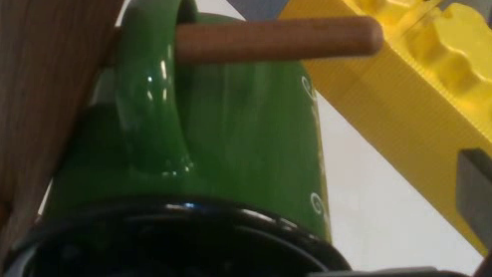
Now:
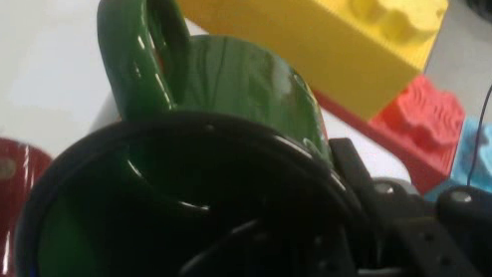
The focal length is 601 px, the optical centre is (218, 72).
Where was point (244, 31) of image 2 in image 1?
[365, 123]
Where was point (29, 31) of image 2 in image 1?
hidden
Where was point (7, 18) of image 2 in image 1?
hidden
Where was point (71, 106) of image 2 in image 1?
hidden
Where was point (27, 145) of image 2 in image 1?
hidden
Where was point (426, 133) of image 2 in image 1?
out of view
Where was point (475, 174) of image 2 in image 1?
out of view
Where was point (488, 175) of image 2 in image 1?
out of view
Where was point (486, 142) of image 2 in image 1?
out of view
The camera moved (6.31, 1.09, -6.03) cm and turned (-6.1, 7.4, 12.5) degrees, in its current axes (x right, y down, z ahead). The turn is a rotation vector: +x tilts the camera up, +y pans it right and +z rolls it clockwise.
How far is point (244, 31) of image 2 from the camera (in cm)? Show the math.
In image 1: (365, 123)
Lens distortion: small
Without the rotation = (365, 123) rotated by (6.1, -7.4, -12.5) degrees = (286, 35)
Parallax in x = 286 − 244 = 42 px
Pixels from centre = 286 − 218 = 68 px
Depth = (focal length × move right − pixels from centre × move ahead) ÷ parallax = (601 × 6.31 − 68 × (-6.03)) ÷ 42 = (3792.31 − (-410.04)) ÷ 42 = 4202.35 ÷ 42 = 100.1 cm
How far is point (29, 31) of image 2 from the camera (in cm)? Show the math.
In image 1: hidden, so can't triangulate
Depth by eye ≈ 55.9 cm
